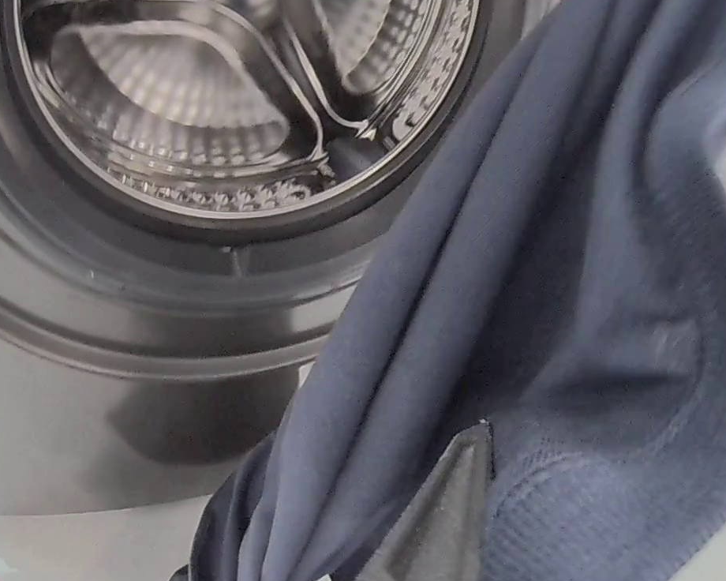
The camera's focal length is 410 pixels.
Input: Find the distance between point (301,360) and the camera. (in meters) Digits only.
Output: 0.333
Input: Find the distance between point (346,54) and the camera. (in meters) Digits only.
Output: 0.466
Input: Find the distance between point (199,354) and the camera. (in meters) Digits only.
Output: 0.299
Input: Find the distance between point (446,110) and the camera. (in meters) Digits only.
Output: 0.293
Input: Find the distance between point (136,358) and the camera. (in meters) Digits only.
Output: 0.276
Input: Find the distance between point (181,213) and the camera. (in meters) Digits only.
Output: 0.299
